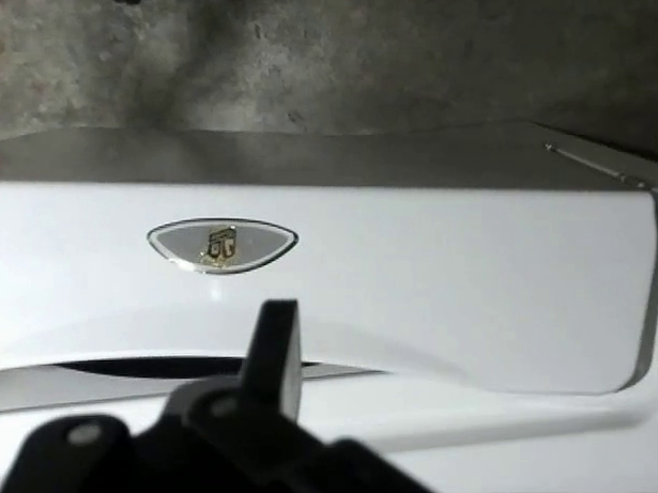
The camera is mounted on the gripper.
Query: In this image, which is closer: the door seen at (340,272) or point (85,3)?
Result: The door seen at (340,272), I think.
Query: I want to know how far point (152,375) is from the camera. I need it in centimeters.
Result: Estimated at 54.3 centimeters.
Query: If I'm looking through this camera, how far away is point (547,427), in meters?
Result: It's 0.490 meters away.
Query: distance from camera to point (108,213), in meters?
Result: Point (108,213) sits about 0.514 meters away.
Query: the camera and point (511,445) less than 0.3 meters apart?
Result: Nope
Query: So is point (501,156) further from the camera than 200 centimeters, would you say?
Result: Nope
